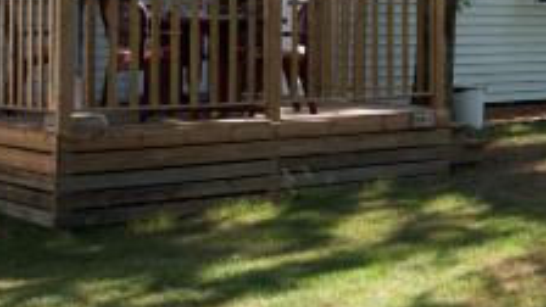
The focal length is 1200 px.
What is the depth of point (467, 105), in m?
9.96
